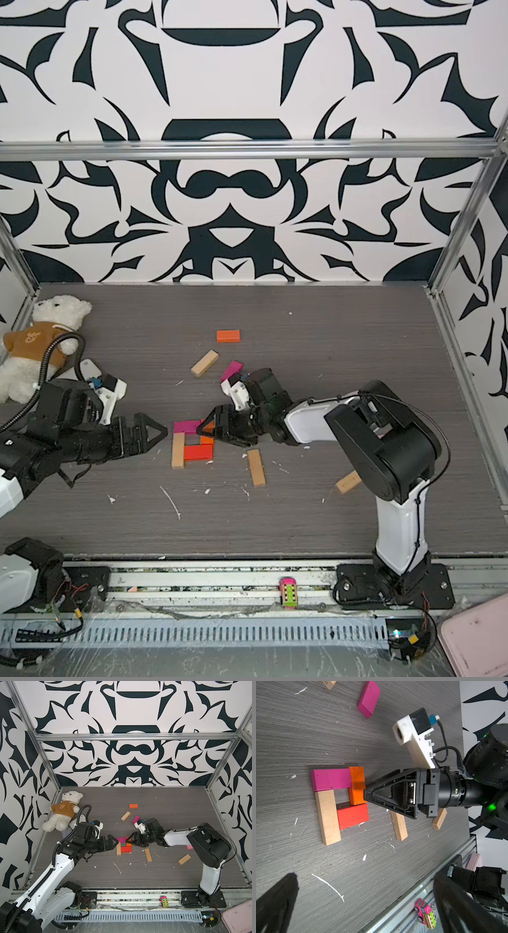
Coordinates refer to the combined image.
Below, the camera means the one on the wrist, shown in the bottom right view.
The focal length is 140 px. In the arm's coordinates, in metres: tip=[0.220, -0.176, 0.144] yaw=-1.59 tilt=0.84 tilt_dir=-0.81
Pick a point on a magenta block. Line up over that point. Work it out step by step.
Magenta block: at (331, 779)
Going straight down, the gripper lands at: (304, 847)
Gap right in the image: about 0.030 m
Gap up in the image: about 0.092 m
Image right, in the arm's axes = (cos(yaw), sin(yaw)) = (cos(-1.59), sin(-1.59)) = (-0.019, -1.000)
Image up, in the arm's axes = (-sin(yaw), cos(yaw)) = (1.000, -0.019)
Move = gap right * image right + gap up * image up = 0.030 * (-0.019, -1.000) + 0.092 * (1.000, -0.019) = (0.091, -0.032) m
Goal = tip + move = (0.220, -0.176) + (0.091, -0.032) = (0.311, -0.208) m
Length of the move = sqrt(0.091^2 + (-0.032)^2) = 0.096 m
Already lined up (within 0.02 m)? 0.096 >= 0.02, so no
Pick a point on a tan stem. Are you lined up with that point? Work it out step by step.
Tan stem: at (328, 816)
Going straight down, the gripper lands at: (304, 847)
Gap right in the image: about 0.027 m
Gap up in the image: about 0.041 m
Image right, in the arm's axes = (cos(yaw), sin(yaw)) = (cos(-1.59), sin(-1.59)) = (-0.019, -1.000)
Image up, in the arm's axes = (-sin(yaw), cos(yaw)) = (1.000, -0.019)
Move = gap right * image right + gap up * image up = 0.027 * (-0.019, -1.000) + 0.041 * (1.000, -0.019) = (0.040, -0.028) m
Goal = tip + move = (0.220, -0.176) + (0.040, -0.028) = (0.260, -0.204) m
Length of the move = sqrt(0.040^2 + (-0.028)^2) = 0.049 m
Lined up (within 0.02 m)? 0.049 >= 0.02, so no
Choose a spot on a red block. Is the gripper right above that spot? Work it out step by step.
Red block: at (352, 814)
Going straight down, the gripper lands at: (304, 847)
Gap right in the image: about 0.070 m
Gap up in the image: about 0.041 m
Image right, in the arm's axes = (cos(yaw), sin(yaw)) = (cos(-1.59), sin(-1.59)) = (-0.019, -1.000)
Image up, in the arm's axes = (-sin(yaw), cos(yaw)) = (1.000, -0.019)
Move = gap right * image right + gap up * image up = 0.070 * (-0.019, -1.000) + 0.041 * (1.000, -0.019) = (0.040, -0.071) m
Goal = tip + move = (0.220, -0.176) + (0.040, -0.071) = (0.260, -0.247) m
Length of the move = sqrt(0.040^2 + (-0.071)^2) = 0.081 m
Lined up (within 0.02 m)? 0.081 >= 0.02, so no
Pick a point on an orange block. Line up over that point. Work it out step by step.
Orange block: at (357, 785)
Going straight down, the gripper lands at: (304, 847)
Gap right in the image: about 0.079 m
Gap up in the image: about 0.089 m
Image right, in the arm's axes = (cos(yaw), sin(yaw)) = (cos(-1.59), sin(-1.59)) = (-0.019, -1.000)
Image up, in the arm's axes = (-sin(yaw), cos(yaw)) = (1.000, -0.019)
Move = gap right * image right + gap up * image up = 0.079 * (-0.019, -1.000) + 0.089 * (1.000, -0.019) = (0.087, -0.081) m
Goal = tip + move = (0.220, -0.176) + (0.087, -0.081) = (0.307, -0.257) m
Length of the move = sqrt(0.087^2 + (-0.081)^2) = 0.119 m
Already lined up (within 0.02 m)? 0.119 >= 0.02, so no
